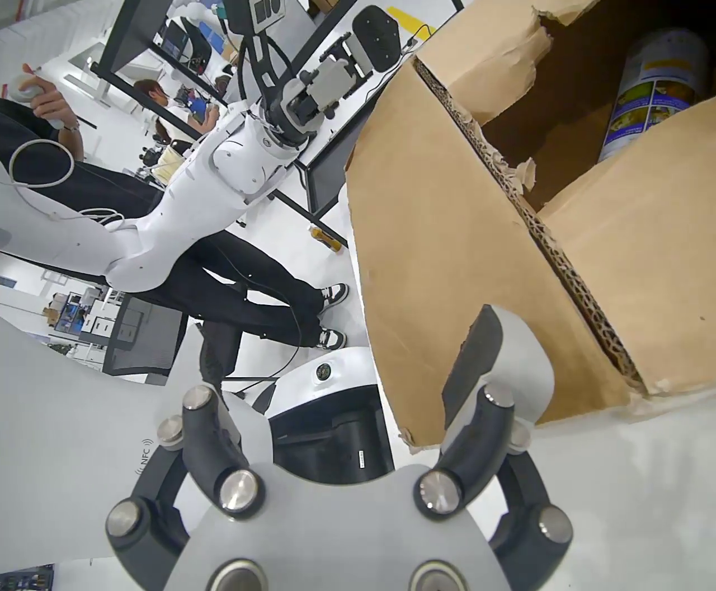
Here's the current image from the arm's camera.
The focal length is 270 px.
more distant: point (333, 552) or point (184, 360): Point (184, 360).
distance between point (600, 538) and point (204, 408): 27.1 centimetres.
dist point (333, 552) to point (184, 360): 7.2 centimetres.
point (479, 516) camera distance: 22.2 centimetres.
point (204, 408) depth (from camera): 7.2 centimetres.
point (296, 297) range from camera: 105.3 centimetres.
